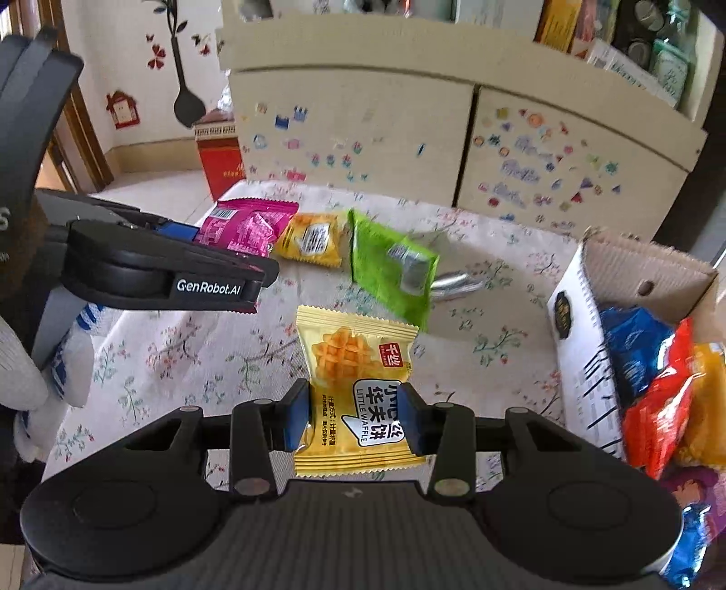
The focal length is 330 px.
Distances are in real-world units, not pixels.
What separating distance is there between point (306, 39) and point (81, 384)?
334 millimetres

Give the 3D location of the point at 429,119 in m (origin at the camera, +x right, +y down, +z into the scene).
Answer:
(0.075, -0.188, 0.289)

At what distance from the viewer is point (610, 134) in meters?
0.228

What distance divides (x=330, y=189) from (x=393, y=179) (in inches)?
3.07

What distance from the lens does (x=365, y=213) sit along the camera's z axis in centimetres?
35.9

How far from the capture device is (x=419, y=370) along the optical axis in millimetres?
233

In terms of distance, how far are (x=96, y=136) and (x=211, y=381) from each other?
4.286 feet

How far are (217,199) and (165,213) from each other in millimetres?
305

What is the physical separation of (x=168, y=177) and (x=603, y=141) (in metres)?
1.199

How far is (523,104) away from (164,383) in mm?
393

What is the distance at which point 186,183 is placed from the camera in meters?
0.945

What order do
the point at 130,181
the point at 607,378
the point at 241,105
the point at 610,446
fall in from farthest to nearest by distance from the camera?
the point at 130,181 → the point at 241,105 → the point at 607,378 → the point at 610,446

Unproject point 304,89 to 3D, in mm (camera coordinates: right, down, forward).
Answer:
(-50, -230, 295)

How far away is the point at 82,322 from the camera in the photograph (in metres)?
0.111

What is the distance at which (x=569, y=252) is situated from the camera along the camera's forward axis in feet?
1.054

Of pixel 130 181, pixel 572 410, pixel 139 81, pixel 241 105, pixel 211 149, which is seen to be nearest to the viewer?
pixel 572 410

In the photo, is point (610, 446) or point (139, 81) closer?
point (610, 446)

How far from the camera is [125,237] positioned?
9.3 centimetres

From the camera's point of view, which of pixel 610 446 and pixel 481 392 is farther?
pixel 481 392

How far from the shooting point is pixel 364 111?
30.2 centimetres

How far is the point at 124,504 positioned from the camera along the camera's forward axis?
0.142 ft

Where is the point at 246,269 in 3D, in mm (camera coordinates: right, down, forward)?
(-44, -17, 134)

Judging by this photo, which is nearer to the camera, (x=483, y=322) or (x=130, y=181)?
(x=483, y=322)
